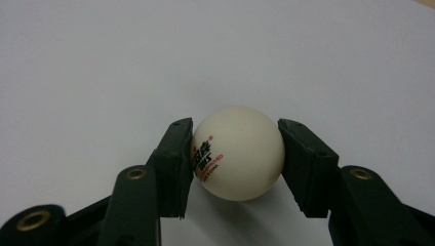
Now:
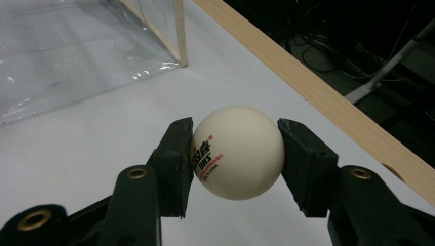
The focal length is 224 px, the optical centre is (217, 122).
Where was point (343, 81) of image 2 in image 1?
out of view
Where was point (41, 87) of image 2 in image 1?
out of view
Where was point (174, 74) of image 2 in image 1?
out of view
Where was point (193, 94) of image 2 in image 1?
out of view
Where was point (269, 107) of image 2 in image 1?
out of view
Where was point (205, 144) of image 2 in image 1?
on the gripper
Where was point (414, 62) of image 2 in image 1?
out of view
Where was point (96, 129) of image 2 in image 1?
out of view
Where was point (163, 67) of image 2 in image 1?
out of view
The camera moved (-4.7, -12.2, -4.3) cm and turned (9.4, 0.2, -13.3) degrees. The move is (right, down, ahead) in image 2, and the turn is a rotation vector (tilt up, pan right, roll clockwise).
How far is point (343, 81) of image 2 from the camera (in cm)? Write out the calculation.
In image 1: out of view, so can't triangulate
Depth by eye ~ 145.8 cm
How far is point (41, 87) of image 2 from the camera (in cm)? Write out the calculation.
In image 1: out of view, so can't triangulate
Depth by eye ~ 25.5 cm
